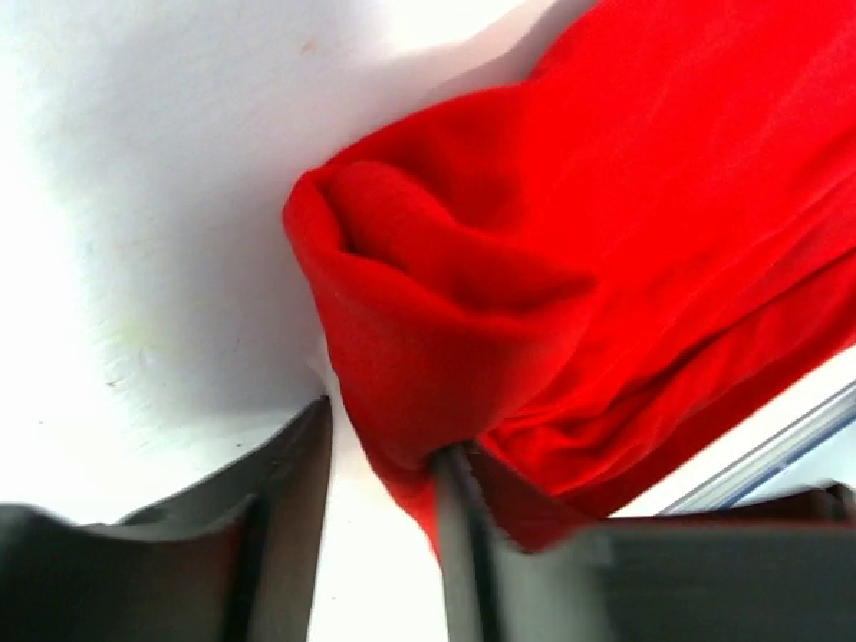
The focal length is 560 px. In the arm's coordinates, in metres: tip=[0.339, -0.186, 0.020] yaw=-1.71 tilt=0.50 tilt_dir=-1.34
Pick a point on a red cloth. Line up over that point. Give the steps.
Red cloth: pixel (522, 259)
Spot straight below the gripper: (382, 415)
Error right in the image ~ 0.024 m
Error up in the image ~ 0.051 m
Image right, in the arm's axes = (cos(yaw), sin(yaw)) = (cos(-1.71), sin(-1.71)) = (-0.139, -0.990)
Image up, in the arm's axes = (-sin(yaw), cos(yaw)) = (0.990, -0.139)
Move = error right * image right + error up * image up = 0.024 * (-0.139, -0.990) + 0.051 * (0.990, -0.139) = (0.047, -0.031) m
New position = tip + move = (0.339, -0.186) + (0.047, -0.031) = (0.386, -0.217) m
Length of the move = sqrt(0.047**2 + (-0.031)**2) = 0.056 m
Already lined up (within 0.02 m)? 0.056 >= 0.02, so no
